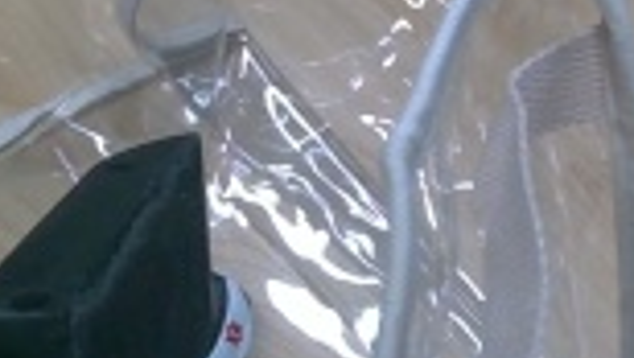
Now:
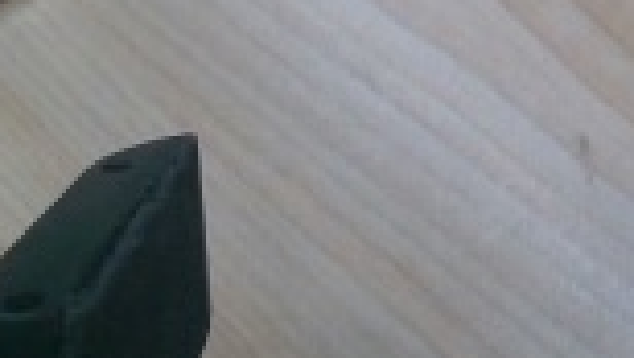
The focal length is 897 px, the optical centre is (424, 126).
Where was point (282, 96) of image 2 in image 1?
out of view
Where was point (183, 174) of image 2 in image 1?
on the gripper
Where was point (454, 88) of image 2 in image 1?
out of view
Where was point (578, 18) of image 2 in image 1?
out of view
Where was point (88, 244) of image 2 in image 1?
on the gripper
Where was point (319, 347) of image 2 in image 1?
out of view
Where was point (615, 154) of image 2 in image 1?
out of view
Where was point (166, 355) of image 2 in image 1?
on the gripper
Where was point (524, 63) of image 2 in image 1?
out of view
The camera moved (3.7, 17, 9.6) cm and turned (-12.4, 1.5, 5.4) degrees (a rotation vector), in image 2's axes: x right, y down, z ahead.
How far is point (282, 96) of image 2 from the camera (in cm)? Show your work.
Same point in image 1: out of view, so can't triangulate
Depth: about 16.1 cm
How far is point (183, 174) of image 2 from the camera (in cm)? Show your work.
Same point in image 1: it moves with the camera, so can't triangulate
Depth: about 9.3 cm
